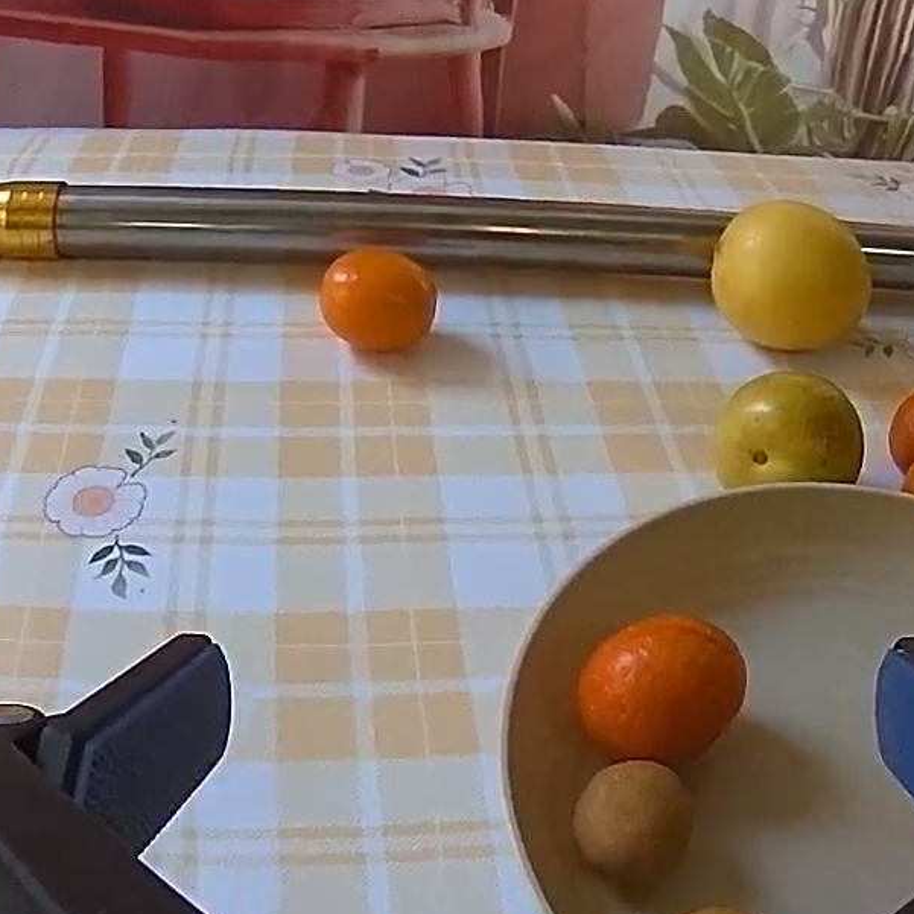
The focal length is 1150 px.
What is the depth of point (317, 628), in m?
0.294
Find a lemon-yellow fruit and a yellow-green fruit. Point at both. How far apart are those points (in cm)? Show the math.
Lemon-yellow fruit: pixel (793, 283), depth: about 40.2 cm
Yellow-green fruit: pixel (783, 420), depth: about 32.8 cm
Offset across the image: about 5.0 cm
Depth offset = 40.2 - 32.8 = 7.4 cm
Total distance = sqrt(offset across the image^2 + depth offset^2) = sqrt(5.0^2 + 7.4^2) = 8.9 cm
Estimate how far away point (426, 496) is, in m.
0.341
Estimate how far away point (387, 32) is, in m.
0.808
